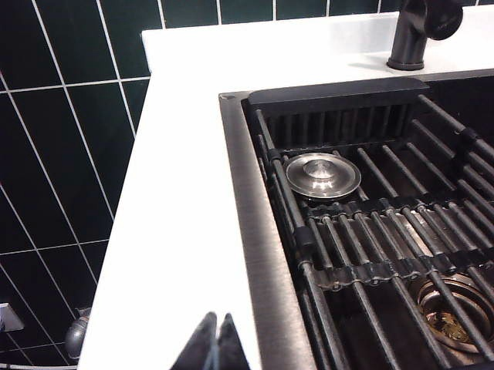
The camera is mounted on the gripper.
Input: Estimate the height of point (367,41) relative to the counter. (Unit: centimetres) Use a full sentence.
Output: Point (367,41) is 1.7 centimetres above the counter.
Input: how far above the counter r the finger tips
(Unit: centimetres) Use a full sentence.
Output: To bring its tips level with the counter, the hand must descend 7.6 centimetres.
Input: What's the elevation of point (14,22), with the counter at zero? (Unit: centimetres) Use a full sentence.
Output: Measured up from the counter, point (14,22) is at 8.5 centimetres.
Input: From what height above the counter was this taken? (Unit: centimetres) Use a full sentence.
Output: The lens's height over the counter is 16.2 centimetres.
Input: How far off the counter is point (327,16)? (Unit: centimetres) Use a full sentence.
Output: Point (327,16) is 5.3 centimetres above the counter.
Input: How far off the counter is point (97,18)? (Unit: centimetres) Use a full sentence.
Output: Relative to the counter, the height of point (97,18) is 7.8 centimetres.
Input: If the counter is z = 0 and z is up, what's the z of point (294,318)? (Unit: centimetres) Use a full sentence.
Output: Point (294,318) is 0.0 centimetres above the counter.
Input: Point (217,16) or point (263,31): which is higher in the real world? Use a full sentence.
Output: Of point (217,16) and point (263,31), point (217,16) is higher.
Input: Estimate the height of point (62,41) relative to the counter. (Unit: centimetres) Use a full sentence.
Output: Point (62,41) is 5.4 centimetres above the counter.
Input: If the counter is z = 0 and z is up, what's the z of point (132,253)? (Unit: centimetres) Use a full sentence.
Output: Relative to the counter, the height of point (132,253) is 0.0 centimetres.
